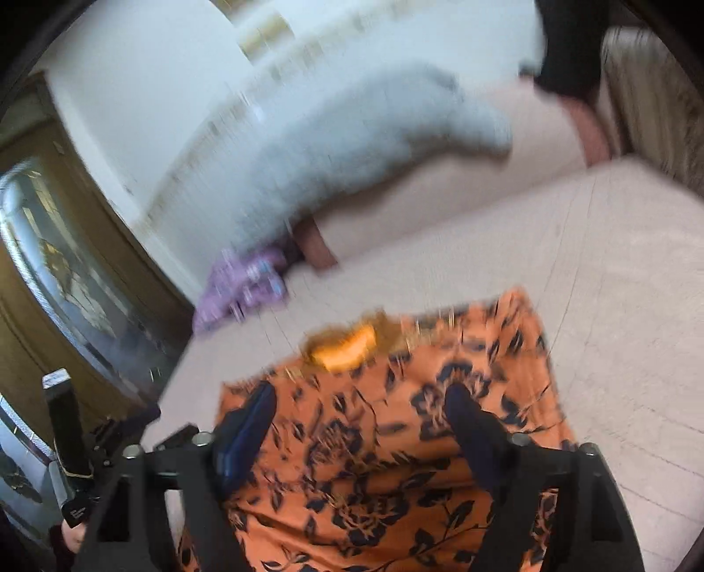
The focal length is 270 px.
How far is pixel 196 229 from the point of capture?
101.5cm

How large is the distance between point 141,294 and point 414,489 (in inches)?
53.18

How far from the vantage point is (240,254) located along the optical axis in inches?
24.65

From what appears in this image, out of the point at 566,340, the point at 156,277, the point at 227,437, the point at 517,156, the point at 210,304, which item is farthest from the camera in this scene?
the point at 156,277

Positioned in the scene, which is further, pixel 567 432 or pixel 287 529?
pixel 287 529

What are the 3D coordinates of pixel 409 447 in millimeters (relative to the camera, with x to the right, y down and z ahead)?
(44, 114, 202)

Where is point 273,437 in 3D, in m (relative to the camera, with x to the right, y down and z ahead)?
(-0.102, 0.157, 0.298)

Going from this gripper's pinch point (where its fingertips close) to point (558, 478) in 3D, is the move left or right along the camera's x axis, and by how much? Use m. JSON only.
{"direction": "right", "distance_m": 0.059}

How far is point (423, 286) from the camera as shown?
39.2cm

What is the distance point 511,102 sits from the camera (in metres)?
0.357

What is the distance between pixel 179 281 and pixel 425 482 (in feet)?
4.587

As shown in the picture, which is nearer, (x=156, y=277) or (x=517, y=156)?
(x=517, y=156)

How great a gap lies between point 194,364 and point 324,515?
0.637 m

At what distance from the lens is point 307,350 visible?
385 mm

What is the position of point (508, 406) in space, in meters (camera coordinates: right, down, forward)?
(0.119, 0.075, 0.179)

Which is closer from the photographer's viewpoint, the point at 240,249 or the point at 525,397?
the point at 525,397

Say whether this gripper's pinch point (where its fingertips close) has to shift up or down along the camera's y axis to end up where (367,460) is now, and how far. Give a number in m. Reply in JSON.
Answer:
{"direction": "down", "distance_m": 0.096}

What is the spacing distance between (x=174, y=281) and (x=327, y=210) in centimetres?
103.0

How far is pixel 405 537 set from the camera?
15.6cm

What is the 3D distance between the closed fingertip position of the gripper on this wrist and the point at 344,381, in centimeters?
18.3

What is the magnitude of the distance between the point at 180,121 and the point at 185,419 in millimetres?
1034

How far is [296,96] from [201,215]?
0.635 metres

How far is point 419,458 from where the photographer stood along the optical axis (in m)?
0.192

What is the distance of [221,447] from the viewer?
72 mm

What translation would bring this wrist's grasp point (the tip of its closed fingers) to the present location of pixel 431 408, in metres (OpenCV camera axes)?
(0.065, 0.050, 0.094)

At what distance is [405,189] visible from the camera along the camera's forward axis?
496 millimetres

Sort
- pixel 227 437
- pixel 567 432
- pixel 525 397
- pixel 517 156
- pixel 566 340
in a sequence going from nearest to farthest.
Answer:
pixel 227 437 → pixel 567 432 → pixel 525 397 → pixel 566 340 → pixel 517 156
